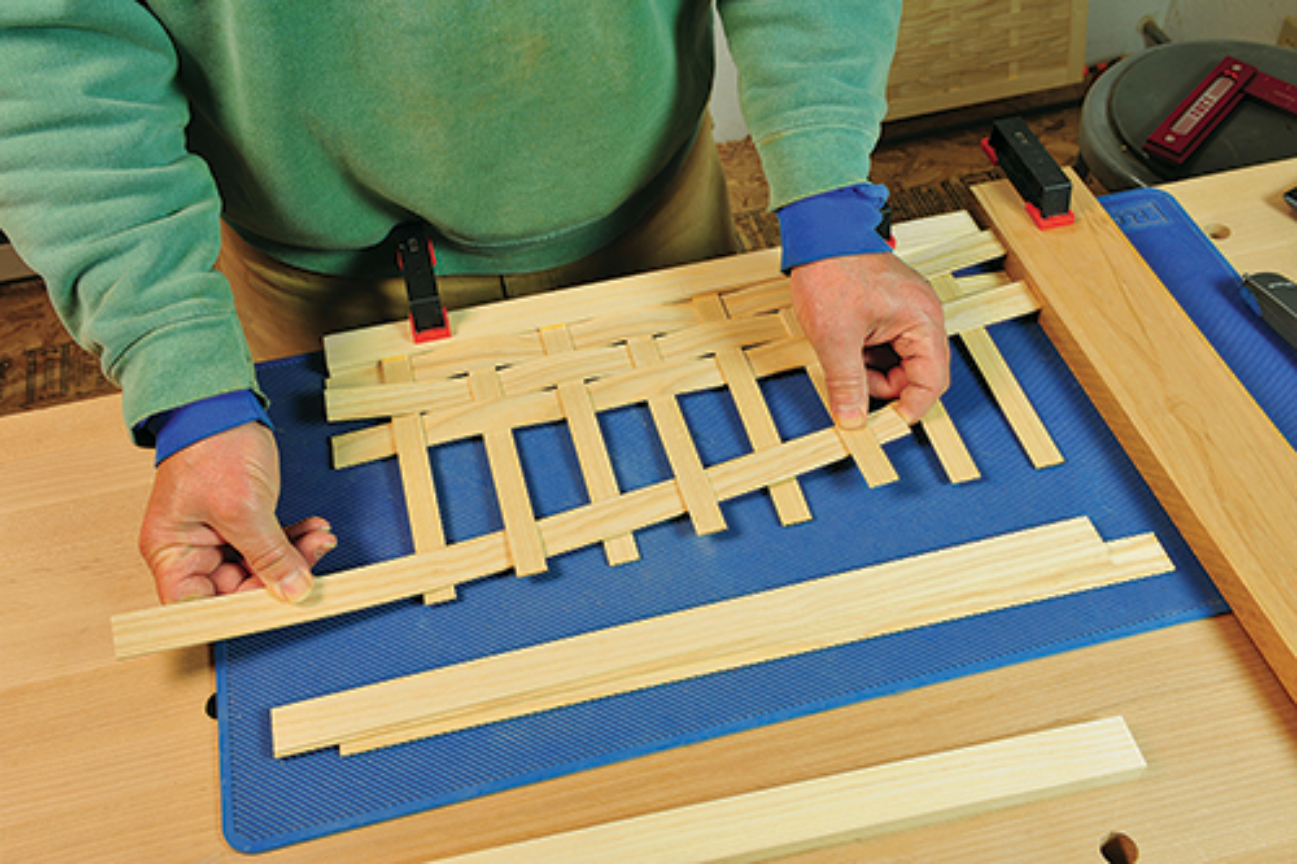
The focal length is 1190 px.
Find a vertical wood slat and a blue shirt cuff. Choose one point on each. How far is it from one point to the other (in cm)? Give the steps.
Vertical wood slat: at (416, 476), depth ≈ 88.6 cm
Blue shirt cuff: at (201, 421), depth ≈ 82.1 cm
Offset in the image plane ≈ 14.2 cm
Depth offset = 88.6 - 82.1 = 6.5 cm
Distance = sqrt(offset in the image plane^2 + depth offset^2) = sqrt(14.2^2 + 6.5^2) = 15.6 cm
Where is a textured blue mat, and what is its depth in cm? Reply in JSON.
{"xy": [683, 582], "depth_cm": 83.2}
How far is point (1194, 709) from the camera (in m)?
0.762
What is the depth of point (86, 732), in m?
0.804
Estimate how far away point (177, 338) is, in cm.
81.1
